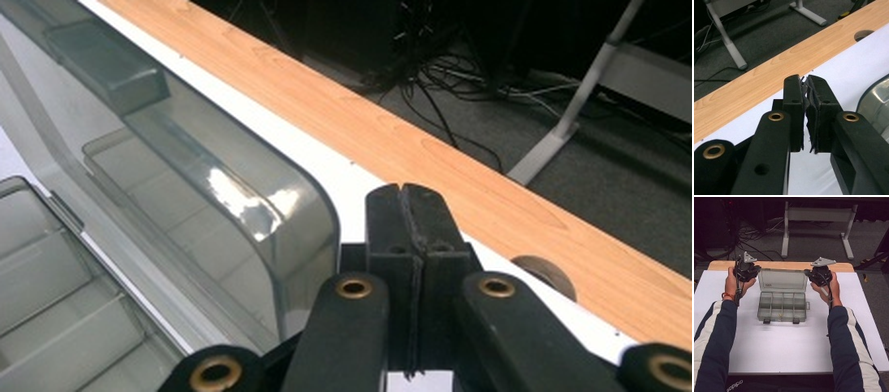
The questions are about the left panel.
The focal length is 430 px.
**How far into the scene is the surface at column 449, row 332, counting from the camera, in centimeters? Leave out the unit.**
7.7

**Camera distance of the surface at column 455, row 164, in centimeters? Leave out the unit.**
35.5

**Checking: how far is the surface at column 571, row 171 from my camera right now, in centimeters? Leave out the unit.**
139.3

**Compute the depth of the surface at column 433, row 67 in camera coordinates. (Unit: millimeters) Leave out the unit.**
1749

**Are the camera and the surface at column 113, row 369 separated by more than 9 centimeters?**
Yes.

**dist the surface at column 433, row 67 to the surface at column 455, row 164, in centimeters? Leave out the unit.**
151.0

